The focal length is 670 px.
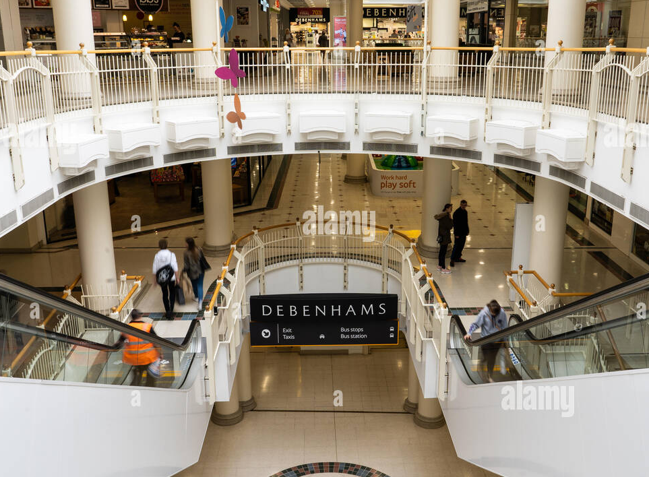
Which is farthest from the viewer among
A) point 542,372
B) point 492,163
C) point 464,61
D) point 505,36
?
point 505,36

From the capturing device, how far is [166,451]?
7.08 m

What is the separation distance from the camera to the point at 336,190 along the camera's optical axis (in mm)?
21558

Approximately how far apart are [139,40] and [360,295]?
11537 mm

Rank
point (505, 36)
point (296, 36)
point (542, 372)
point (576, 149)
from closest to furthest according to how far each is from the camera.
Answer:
point (542, 372)
point (576, 149)
point (505, 36)
point (296, 36)

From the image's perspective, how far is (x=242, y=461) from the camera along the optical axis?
12.0 m

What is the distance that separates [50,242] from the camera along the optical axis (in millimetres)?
16765

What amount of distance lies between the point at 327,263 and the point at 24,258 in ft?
23.9

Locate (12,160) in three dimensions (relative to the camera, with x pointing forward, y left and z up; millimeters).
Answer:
(7741, 3560, 886)

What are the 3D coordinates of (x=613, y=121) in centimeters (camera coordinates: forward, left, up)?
(849, -369, 149)

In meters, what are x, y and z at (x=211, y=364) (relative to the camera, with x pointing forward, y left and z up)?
(9.37, 1.59, -1.77)

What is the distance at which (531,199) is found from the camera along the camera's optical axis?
19.7m

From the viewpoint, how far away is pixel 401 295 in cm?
1287

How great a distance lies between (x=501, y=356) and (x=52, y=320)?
4.42m

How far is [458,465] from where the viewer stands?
1199 centimetres

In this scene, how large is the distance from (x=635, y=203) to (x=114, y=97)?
25.8ft

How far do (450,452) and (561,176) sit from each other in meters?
5.54

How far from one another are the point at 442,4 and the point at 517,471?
9638 mm

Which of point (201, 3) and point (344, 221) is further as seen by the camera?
point (344, 221)

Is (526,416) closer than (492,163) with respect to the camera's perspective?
Yes

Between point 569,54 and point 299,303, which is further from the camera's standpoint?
point 299,303

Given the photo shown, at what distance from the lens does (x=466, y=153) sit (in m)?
11.7

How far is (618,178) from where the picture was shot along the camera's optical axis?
27.4 ft
